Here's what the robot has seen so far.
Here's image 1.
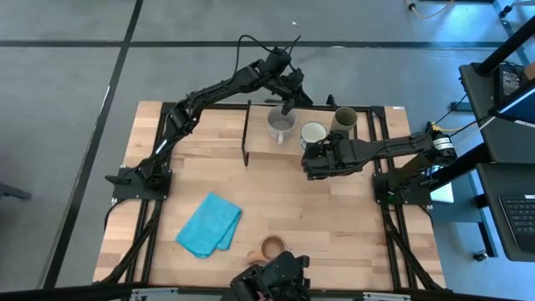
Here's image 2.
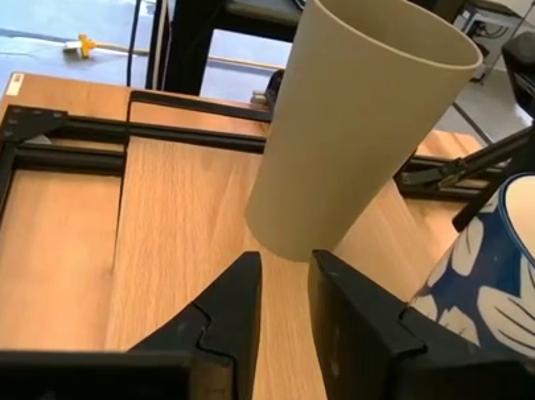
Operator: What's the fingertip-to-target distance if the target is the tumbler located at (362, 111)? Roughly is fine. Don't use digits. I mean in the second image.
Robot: nine centimetres
